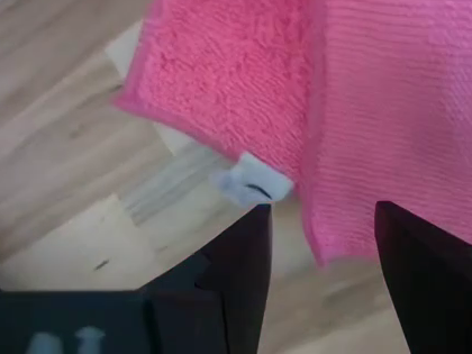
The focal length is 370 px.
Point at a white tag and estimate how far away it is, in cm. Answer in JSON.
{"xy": [254, 179], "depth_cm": 12.8}
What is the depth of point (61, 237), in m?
0.146
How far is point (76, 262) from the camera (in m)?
0.148
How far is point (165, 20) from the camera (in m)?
0.121
